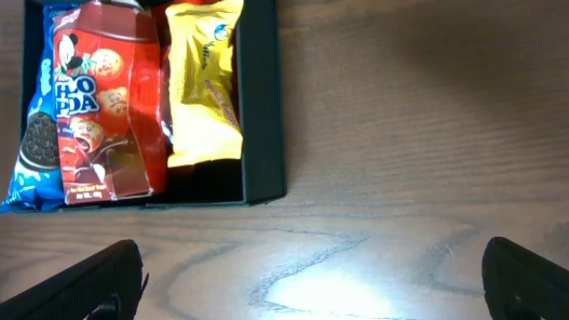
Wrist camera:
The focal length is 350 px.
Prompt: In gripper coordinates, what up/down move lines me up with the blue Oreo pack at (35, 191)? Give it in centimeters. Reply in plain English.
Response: You'd move 6.9 cm down.

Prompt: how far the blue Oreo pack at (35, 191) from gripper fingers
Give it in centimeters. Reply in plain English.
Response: 25.2 cm in a straight line.

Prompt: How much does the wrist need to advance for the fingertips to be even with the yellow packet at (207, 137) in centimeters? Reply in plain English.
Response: Something like 13.2 cm.

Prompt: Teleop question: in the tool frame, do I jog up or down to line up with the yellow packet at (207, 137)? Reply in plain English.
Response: You'd move down.

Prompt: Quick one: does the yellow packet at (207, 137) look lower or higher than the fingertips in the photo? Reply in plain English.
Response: The yellow packet at (207, 137) is higher in the photo.

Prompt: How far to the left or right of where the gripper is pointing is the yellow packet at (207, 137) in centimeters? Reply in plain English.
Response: It comes to 6.4 cm to the left.

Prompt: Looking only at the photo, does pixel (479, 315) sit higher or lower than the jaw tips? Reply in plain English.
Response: Pixel (479, 315) is lower in the photo.

